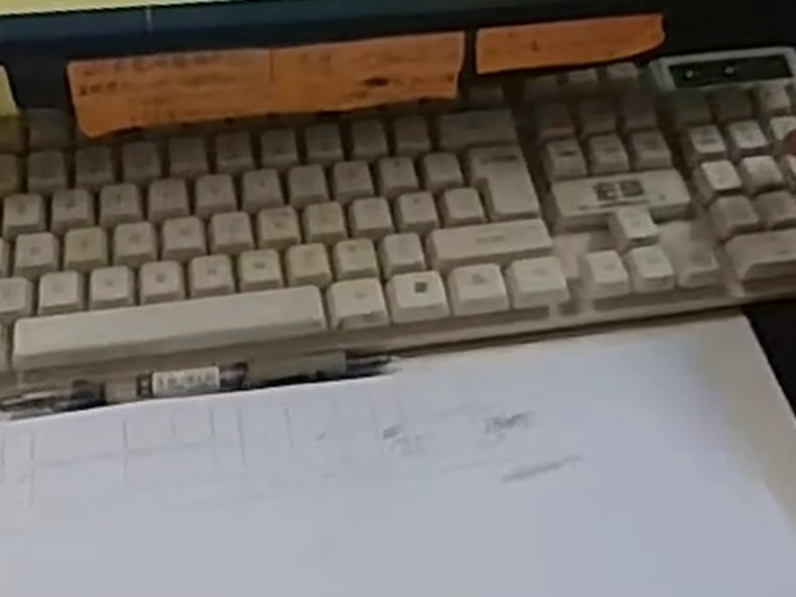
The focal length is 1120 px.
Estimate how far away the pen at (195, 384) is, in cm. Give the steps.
Opposite edges: (0, 406), (393, 360)
Actual span across the view ≈ 14.8 cm
Span in pixels = sqrt((393 - 0)^2 + (406 - 360)^2) = 396 px
Depth = focal length * actual span / span in pixels = 1120 * 14.8 / 396 = 41.9 cm
